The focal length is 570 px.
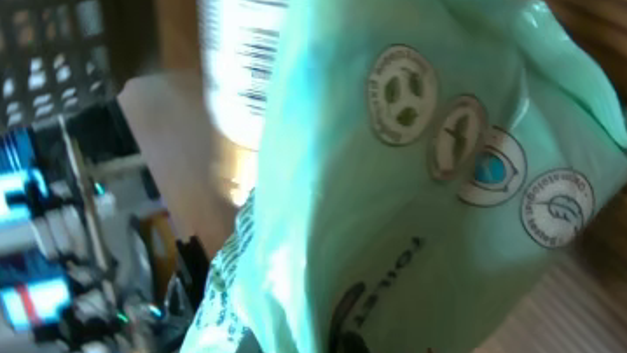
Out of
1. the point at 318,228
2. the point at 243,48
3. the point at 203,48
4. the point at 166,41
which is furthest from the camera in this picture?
the point at 166,41

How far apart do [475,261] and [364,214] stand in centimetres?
3.2

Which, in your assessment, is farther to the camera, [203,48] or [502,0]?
[203,48]

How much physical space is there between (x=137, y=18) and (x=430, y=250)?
16.18 inches

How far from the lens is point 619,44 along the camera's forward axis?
0.348 ft

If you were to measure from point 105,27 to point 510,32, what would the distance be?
407mm

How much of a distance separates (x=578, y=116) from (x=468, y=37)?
2.6 cm

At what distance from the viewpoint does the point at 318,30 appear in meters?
0.08

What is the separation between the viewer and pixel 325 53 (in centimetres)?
8.1

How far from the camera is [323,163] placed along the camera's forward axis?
0.267 ft

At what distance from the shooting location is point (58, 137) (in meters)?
2.40

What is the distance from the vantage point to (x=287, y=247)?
0.08 meters

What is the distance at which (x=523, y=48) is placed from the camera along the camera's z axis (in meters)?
0.10

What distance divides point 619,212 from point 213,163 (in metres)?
0.29

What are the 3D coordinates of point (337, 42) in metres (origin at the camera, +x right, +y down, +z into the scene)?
(0.004, -0.019, 0.081)

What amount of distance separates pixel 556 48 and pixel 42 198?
267.9 centimetres

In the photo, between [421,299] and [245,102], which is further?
[245,102]

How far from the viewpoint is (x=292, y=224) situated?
8.2 cm

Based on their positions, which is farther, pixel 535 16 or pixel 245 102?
pixel 245 102

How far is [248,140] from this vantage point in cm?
17.0

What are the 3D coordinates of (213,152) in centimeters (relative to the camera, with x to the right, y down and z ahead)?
(-6.6, -1.6, 37.4)

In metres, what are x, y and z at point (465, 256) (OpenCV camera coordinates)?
(0.028, 0.015, 0.107)

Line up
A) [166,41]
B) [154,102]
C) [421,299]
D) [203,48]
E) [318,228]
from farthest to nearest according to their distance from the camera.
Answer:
1. [154,102]
2. [166,41]
3. [203,48]
4. [421,299]
5. [318,228]
